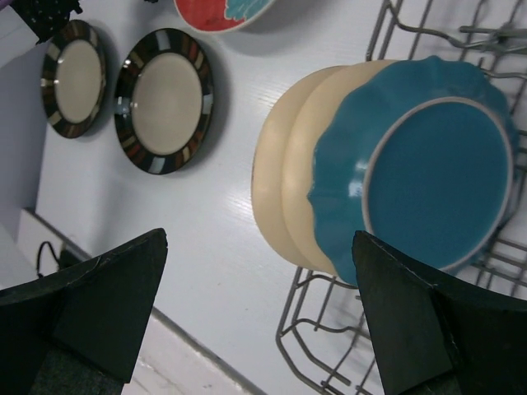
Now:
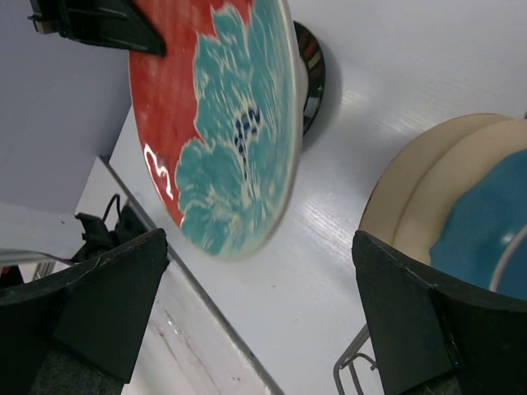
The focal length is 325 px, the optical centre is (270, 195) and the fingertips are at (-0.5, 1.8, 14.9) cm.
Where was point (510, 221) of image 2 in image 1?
[359, 148]
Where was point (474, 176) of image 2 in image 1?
[325, 119]
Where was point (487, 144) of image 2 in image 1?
[330, 90]
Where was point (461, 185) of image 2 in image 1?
[318, 130]
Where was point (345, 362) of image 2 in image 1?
[284, 330]
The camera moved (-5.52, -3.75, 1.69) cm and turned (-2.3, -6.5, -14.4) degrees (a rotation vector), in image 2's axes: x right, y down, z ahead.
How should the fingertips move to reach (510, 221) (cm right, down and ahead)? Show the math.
Match in image 1: (359, 148)
Lens distortion: small
With the camera's turn undone = (359, 148) rotated by (2.3, 6.5, 14.4) degrees = (411, 162)
Parallax in x = 411 − 510 = -99 px
Pixels from centre = 411 − 270 = 141 px
Depth = (focal length × move right − pixels from centre × move ahead) / parallax = (325 × (-5.52) − 141 × 1.69) / (-99) = (-1794 − 238.29) / (-99) = -2032.29 / (-99) = 20.5 cm
Right of the camera ≈ 15.4 cm
Down from the camera ≈ 1.7 cm
From the fingertips = (right, down, depth) − fingertips = (15.4, 1.7, 20.5) − (-0.5, 1.8, 14.9) = (15.9, -0.1, 5.6) cm
Between the fingers? no
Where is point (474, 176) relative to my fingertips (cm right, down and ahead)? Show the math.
Match in image 1: (325, 119)
Lens distortion: small
With the camera's turn undone = (325, 119) rotated by (2.3, 6.5, 14.4) degrees = (384, 124)
Parallax in x = 384 − 474 = -90 px
Pixels from centre = 384 − 270 = 114 px
Depth = (focal length × move right − pixels from centre × move ahead) / parallax = (325 × (-5.52) − 114 × 1.69) / (-90) = (-1794 − 192.66) / (-90) = -1986.66 / (-90) = 22.1 cm
Right of the camera ≈ 14.1 cm
Down from the camera ≈ -1.3 cm
From the fingertips = (right, down, depth) − fingertips = (14.1, -1.3, 22.1) − (-0.5, 1.8, 14.9) = (14.6, -3.1, 7.2) cm
Between the fingers? no
